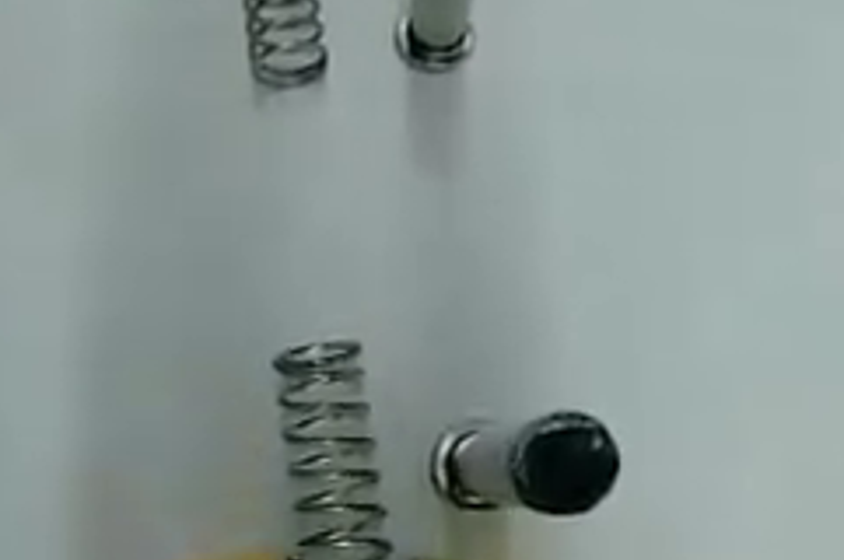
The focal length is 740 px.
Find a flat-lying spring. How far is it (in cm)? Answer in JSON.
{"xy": [327, 456], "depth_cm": 12.6}
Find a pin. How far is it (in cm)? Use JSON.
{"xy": [523, 463], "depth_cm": 6.6}
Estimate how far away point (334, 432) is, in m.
0.13
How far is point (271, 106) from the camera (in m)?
0.15
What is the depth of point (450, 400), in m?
0.13
